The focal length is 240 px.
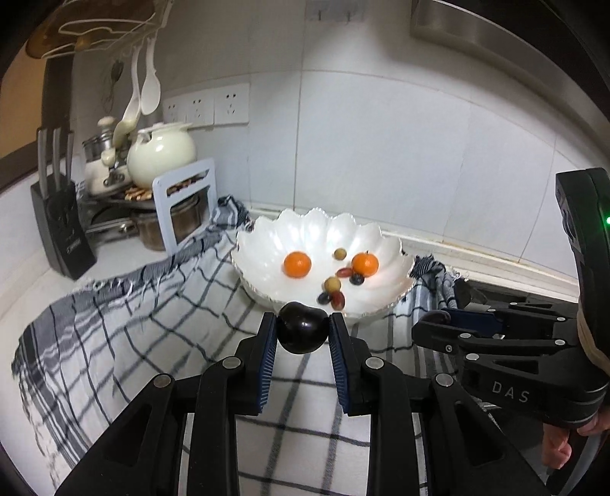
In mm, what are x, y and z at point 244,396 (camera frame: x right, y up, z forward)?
(-18, -44, 64)

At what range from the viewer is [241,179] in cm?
49.9

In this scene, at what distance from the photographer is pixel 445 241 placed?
45.0 cm

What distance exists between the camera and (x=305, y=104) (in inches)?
14.91

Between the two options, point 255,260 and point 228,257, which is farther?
point 228,257

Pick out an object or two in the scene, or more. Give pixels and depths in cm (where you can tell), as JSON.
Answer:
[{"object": "dark plum", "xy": [302, 331], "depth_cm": 11.3}, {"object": "knife block", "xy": [62, 225]}, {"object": "scalloped bowl", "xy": [388, 300]}, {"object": "checked cloth", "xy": [126, 324], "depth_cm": 25.4}]

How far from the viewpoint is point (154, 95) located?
0.317 m

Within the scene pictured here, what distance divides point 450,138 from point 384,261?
0.277m

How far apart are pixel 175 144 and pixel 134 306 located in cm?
30.5

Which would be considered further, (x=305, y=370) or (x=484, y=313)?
(x=305, y=370)

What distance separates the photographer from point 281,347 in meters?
0.280

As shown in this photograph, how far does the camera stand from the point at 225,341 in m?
0.278

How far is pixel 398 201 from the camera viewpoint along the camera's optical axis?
0.437 m

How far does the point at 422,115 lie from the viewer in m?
0.331

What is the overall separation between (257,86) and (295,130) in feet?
0.420

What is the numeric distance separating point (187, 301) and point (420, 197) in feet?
1.530

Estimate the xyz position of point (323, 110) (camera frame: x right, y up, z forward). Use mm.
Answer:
(39, 282, 377)
